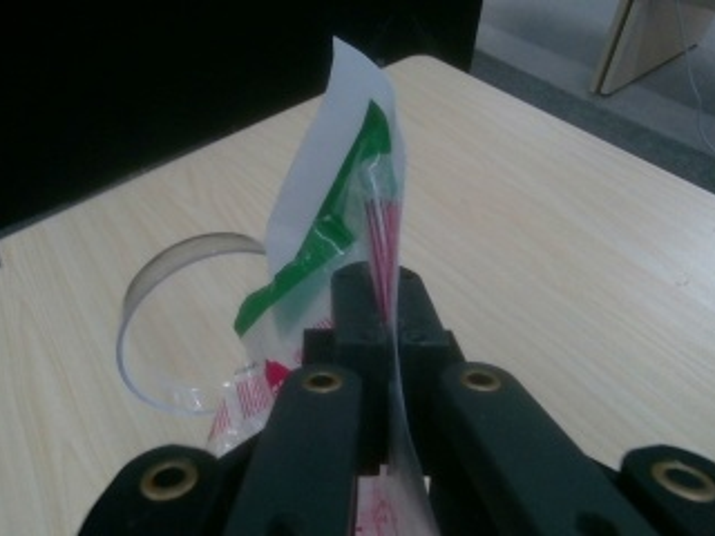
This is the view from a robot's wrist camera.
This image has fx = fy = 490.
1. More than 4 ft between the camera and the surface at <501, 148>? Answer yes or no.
no
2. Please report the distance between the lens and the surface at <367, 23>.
roughly 4.0 ft
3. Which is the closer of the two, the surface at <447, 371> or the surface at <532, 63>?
the surface at <447, 371>
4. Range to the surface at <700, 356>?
roughly 1.1 ft
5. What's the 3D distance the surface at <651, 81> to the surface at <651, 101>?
roughly 0.4 ft
